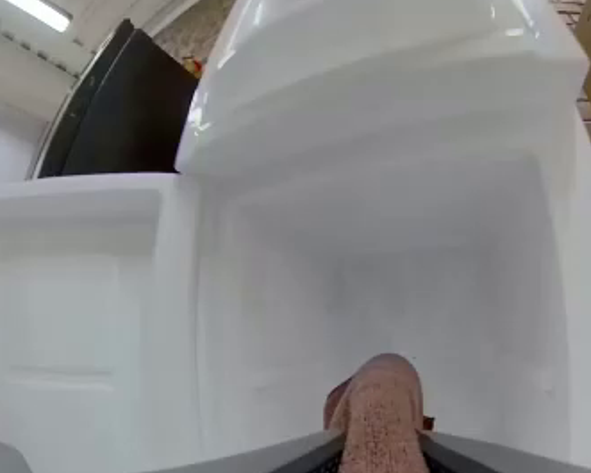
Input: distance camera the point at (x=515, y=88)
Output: approximately 11.4 cm
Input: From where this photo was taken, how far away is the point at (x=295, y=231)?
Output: approximately 26.0 cm
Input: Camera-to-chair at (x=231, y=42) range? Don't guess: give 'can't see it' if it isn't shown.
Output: can't see it
